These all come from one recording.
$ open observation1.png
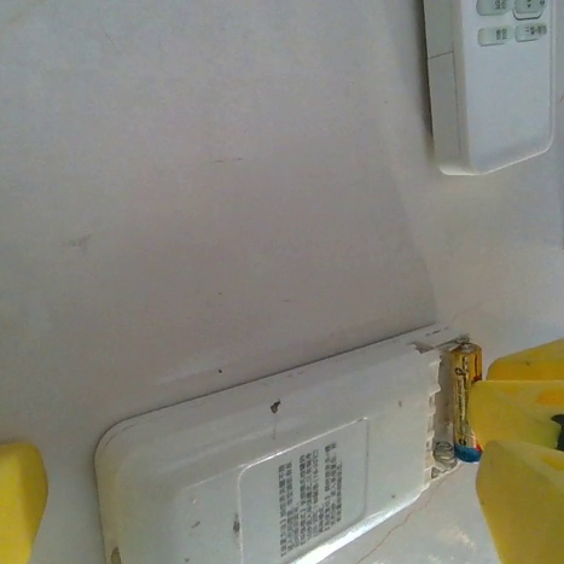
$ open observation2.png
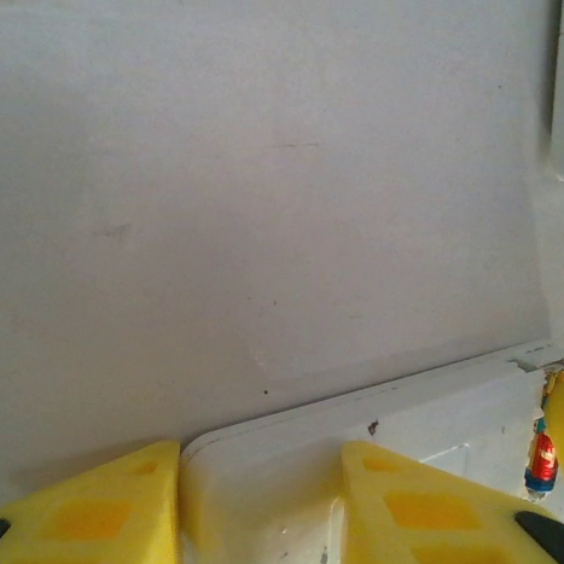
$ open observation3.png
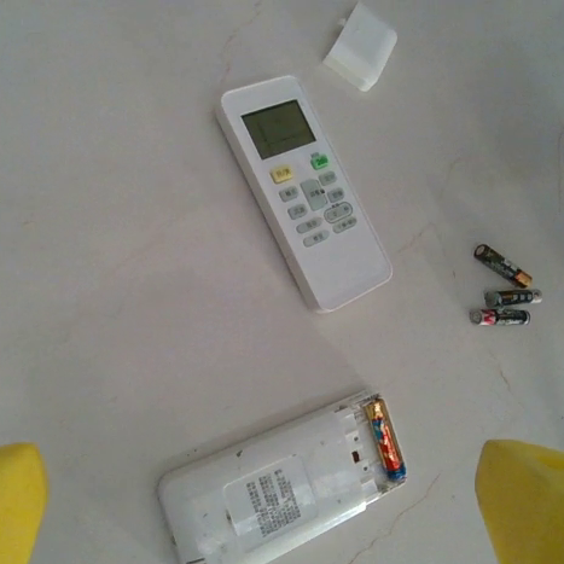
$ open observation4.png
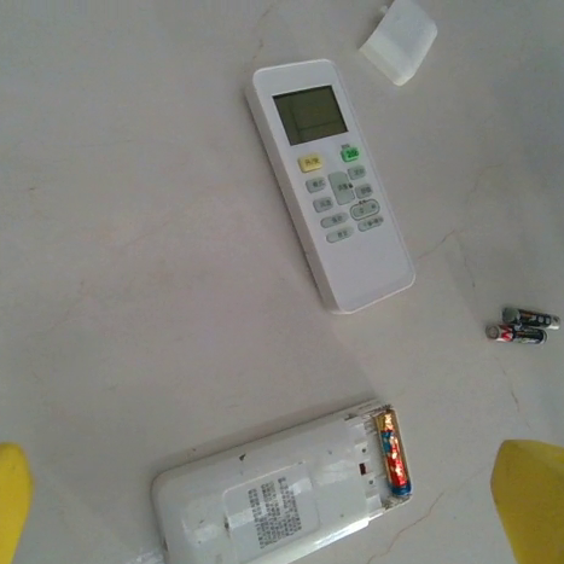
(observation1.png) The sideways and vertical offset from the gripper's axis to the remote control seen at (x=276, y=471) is four millimetres right and fourteen millimetres down.
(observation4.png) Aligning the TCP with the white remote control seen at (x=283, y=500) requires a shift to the right.
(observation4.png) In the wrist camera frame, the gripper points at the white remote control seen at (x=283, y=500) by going down.
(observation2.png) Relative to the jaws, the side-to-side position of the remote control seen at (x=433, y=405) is thirty-nine millimetres right.
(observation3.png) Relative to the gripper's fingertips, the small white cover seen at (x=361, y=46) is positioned sixty-five millimetres right, eighty-one millimetres up and two hundred sixty-eight millimetres forward.
